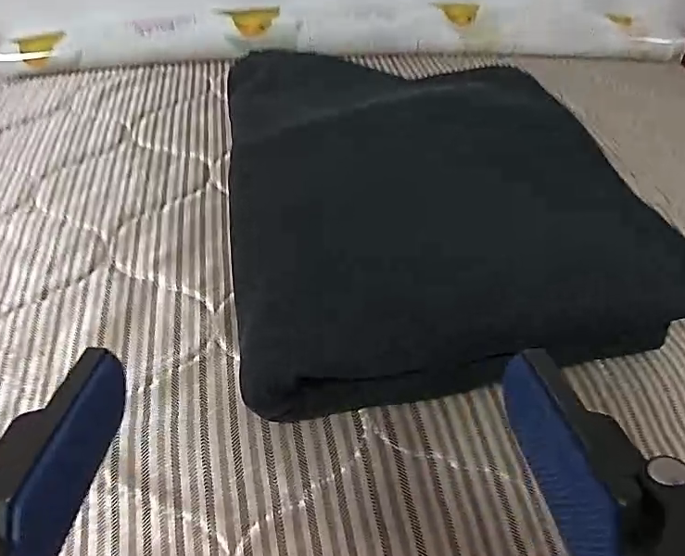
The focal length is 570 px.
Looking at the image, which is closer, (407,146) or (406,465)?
(406,465)

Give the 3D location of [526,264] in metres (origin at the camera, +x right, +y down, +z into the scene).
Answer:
(0.105, -0.006, 0.315)

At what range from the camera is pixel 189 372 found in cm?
30.8

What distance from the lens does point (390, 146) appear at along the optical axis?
0.389 m

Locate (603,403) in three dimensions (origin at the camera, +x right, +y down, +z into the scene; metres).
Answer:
(0.153, 0.077, 0.303)

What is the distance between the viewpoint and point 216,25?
1.820ft

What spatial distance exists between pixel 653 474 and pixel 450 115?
38.5 cm

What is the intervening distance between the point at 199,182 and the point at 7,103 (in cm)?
27.2

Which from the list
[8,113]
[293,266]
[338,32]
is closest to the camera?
[293,266]

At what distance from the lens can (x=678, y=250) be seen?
1.053 ft

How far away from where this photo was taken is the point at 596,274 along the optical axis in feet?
1.016

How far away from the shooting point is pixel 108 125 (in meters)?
0.477

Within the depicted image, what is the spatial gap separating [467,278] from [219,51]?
0.405 m

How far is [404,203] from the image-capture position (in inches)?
13.58

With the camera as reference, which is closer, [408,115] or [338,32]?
[408,115]

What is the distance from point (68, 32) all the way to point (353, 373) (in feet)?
1.674

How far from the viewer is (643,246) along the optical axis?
0.325 meters

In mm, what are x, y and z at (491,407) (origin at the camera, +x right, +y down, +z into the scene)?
(82, 72, 300)

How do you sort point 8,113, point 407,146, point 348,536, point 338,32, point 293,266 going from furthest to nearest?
point 338,32
point 8,113
point 407,146
point 293,266
point 348,536

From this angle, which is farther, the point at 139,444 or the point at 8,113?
the point at 8,113

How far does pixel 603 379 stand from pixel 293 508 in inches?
7.66

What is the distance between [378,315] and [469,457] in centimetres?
8.9

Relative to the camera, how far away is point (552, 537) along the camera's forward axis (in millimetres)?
247
